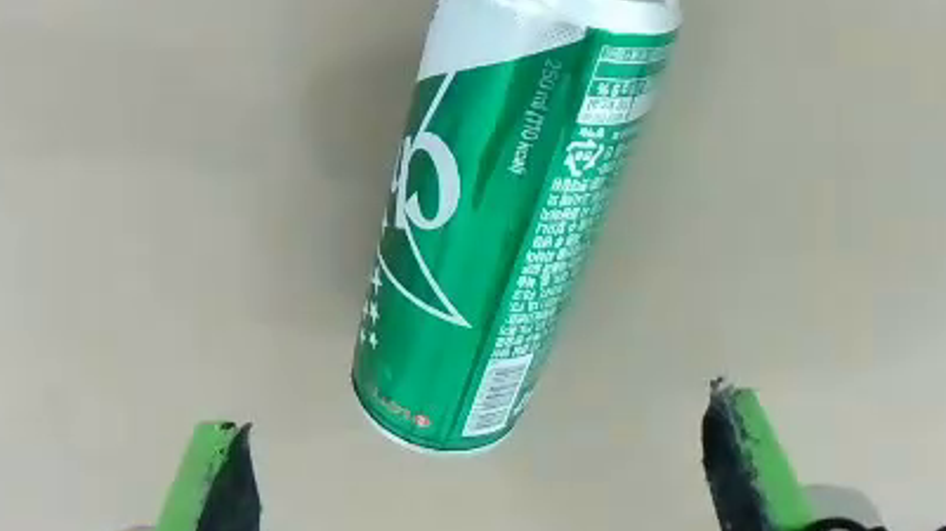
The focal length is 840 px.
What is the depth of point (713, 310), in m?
0.273
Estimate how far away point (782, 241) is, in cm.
25.8
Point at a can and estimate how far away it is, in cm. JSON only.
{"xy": [550, 36], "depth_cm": 16.7}
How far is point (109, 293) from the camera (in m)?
0.260
